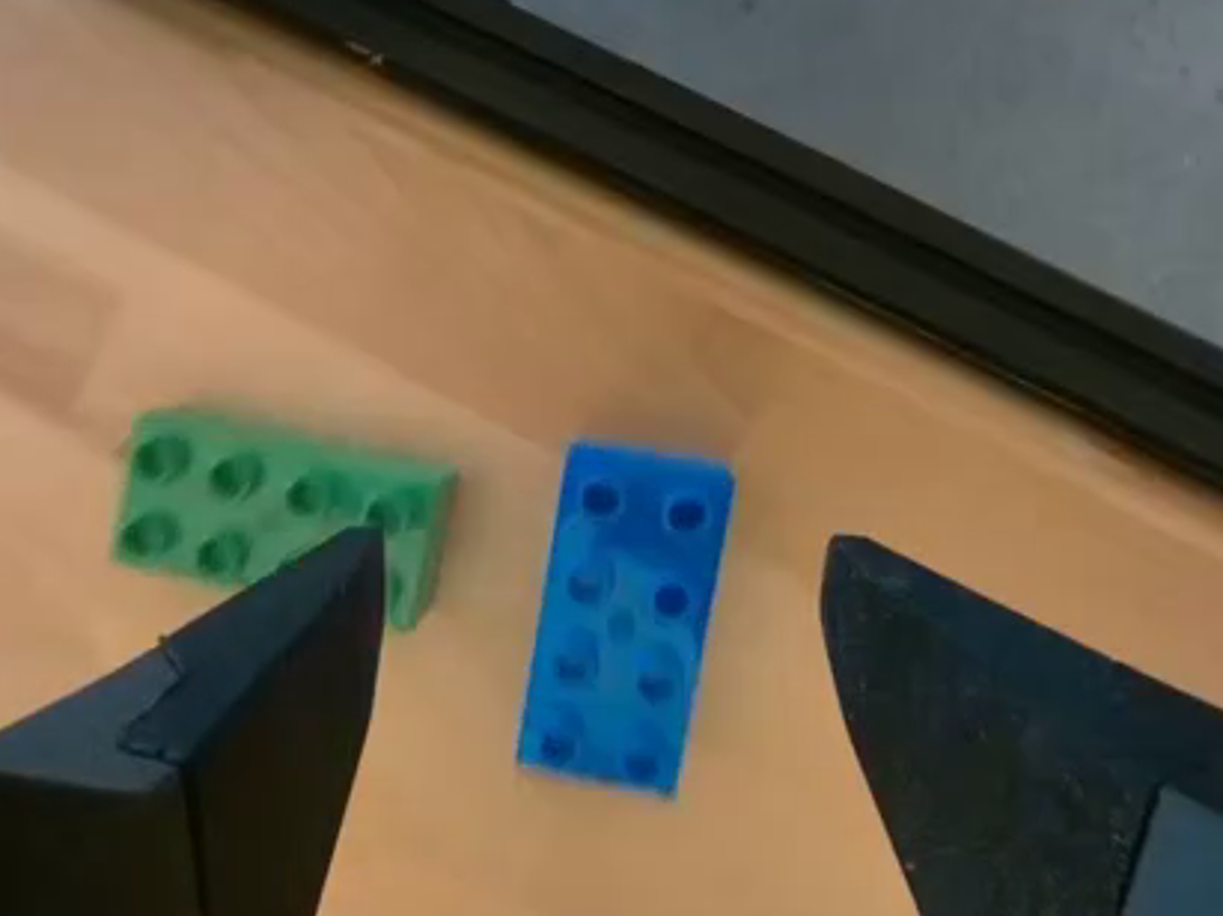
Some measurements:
If the loose green block at (284, 507) were slid straight toward the loose blue block at (623, 611), would it move left or right across the image?
Answer:
Right.
After mirroring the image left-to-right, is the loose green block at (284, 507) on the left or right side?
Answer:
Right.
